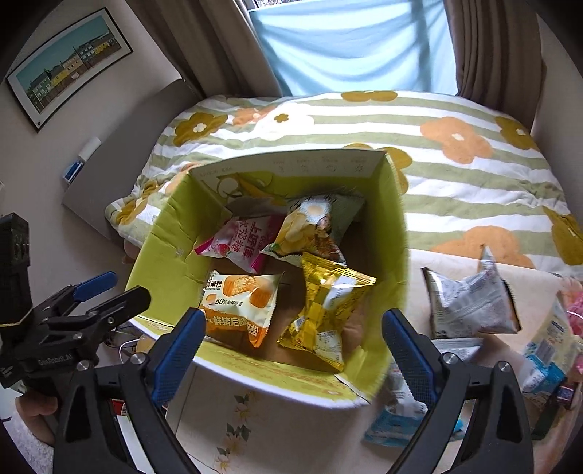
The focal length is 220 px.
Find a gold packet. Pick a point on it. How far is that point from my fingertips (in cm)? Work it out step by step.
Where the fingertips would meet: at (294, 310), depth ≈ 12.9 cm
Gold packet: at (324, 310), depth ≈ 21.4 cm
Forward = object depth - fingertip depth = 21.4 - 12.9 = 8.5 cm
Right of the fingertips ≈ 3.0 cm
Down from the fingertips ≈ 2.4 cm
Total distance = √(forward² + right² + down²) = √(8.5² + 3.0² + 2.4²) = 9.3 cm
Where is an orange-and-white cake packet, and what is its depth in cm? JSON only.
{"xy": [240, 303], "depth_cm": 25.2}
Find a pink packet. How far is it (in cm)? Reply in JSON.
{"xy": [240, 244], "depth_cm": 32.1}
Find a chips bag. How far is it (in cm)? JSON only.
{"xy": [309, 229], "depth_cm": 24.9}
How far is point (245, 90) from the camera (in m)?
1.201
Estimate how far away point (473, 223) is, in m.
0.417
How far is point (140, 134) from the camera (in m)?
0.910
